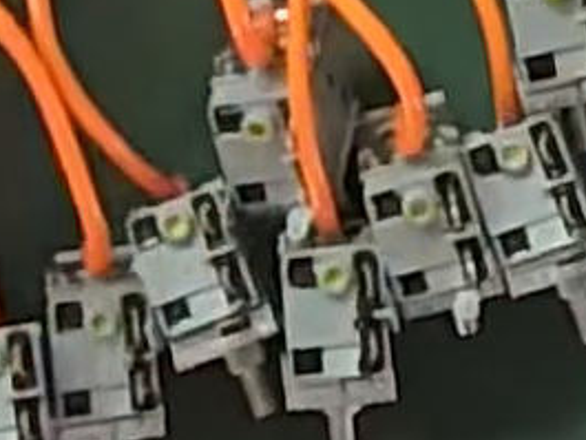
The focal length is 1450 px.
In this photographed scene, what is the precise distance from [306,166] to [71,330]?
2.59 inches

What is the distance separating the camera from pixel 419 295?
33.0cm

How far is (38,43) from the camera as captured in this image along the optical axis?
0.316 meters

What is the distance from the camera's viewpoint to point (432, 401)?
0.374 metres

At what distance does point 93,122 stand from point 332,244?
5.9 cm

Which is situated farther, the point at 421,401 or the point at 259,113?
the point at 421,401

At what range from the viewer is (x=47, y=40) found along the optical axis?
0.317 m

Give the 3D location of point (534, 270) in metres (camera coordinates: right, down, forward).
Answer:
(0.055, 0.012, 0.329)

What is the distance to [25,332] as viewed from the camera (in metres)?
0.326

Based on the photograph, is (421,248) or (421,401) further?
(421,401)

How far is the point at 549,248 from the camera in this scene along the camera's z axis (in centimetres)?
32.4

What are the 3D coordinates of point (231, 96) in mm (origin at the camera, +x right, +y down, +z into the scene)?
(-14, -27, 321)

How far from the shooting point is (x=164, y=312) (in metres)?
0.333

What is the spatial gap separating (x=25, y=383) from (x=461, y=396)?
0.114 meters

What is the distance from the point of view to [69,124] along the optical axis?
1.054 feet

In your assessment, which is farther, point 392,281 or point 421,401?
point 421,401

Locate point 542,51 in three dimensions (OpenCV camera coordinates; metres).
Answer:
(0.056, -0.037, 0.318)

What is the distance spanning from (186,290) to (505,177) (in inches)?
3.01

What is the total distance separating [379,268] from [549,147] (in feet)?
0.154

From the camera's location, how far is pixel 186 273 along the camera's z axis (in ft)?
1.087

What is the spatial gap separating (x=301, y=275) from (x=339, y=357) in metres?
0.021
